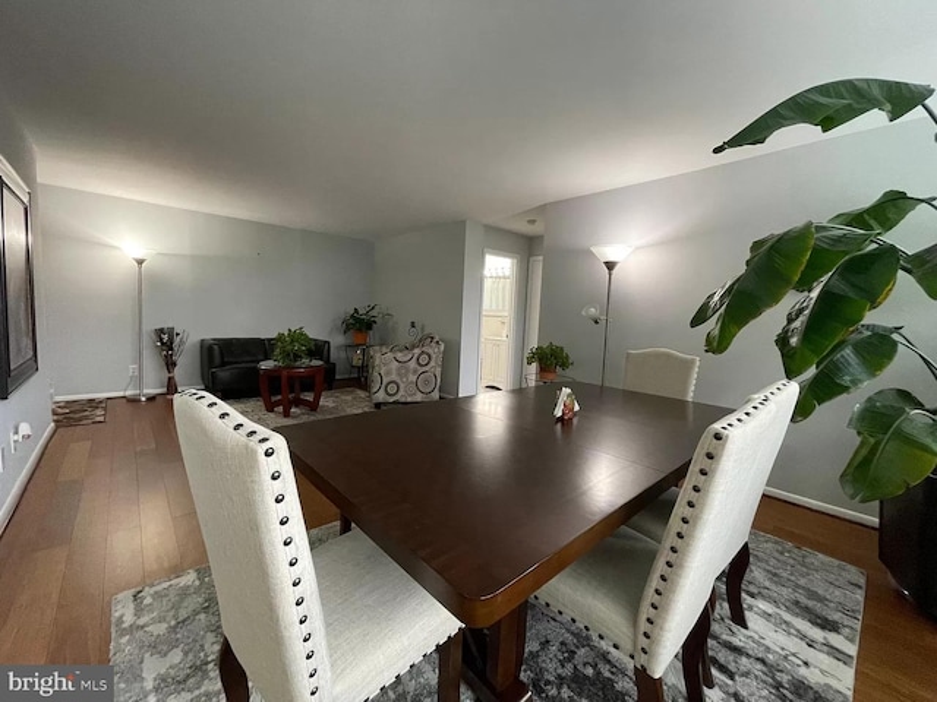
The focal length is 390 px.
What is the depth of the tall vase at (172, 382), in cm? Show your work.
Endpoints: (173, 368), (173, 396)
Real size ~ 33.9 cm
Size in the image = 396 - 368 = 28 px
Distance from the camera = focal length * real size / size in the image = 390 * 33.9 / 28 = 472.2 cm
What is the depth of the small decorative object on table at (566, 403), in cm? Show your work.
Endpoints: (566, 386), (566, 420)
Real size ~ 14.8 cm
Size in the image = 420 - 386 = 34 px
Distance from the camera = focal length * real size / size in the image = 390 * 14.8 / 34 = 169.8 cm
